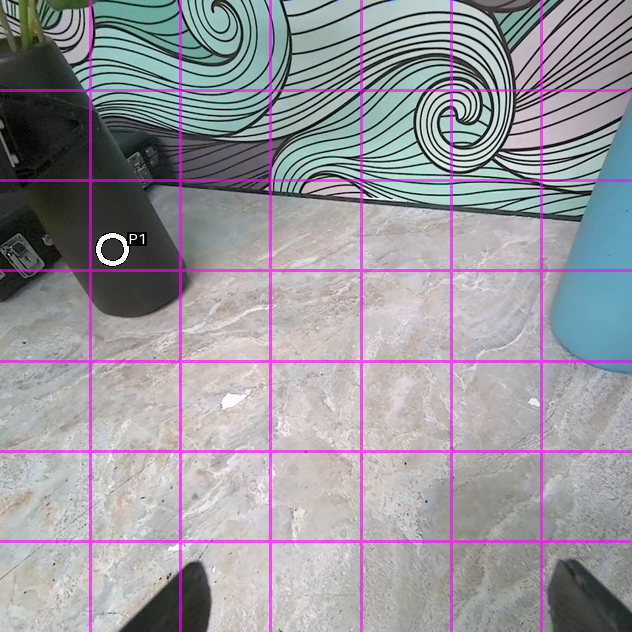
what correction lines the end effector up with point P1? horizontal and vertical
Left: 0.242 meters, up: 0.004 meters
